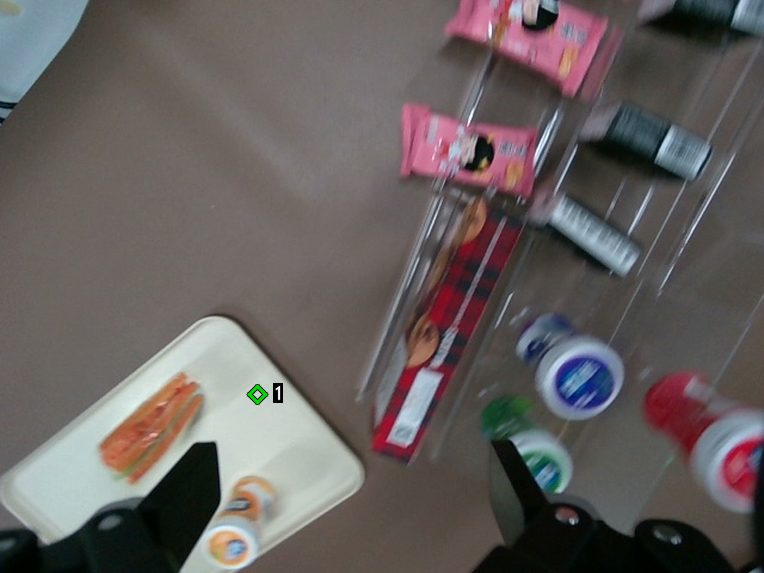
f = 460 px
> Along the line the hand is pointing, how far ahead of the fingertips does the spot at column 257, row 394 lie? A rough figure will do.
Estimated 350mm.
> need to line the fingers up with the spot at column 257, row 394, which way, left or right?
Left, no doubt.
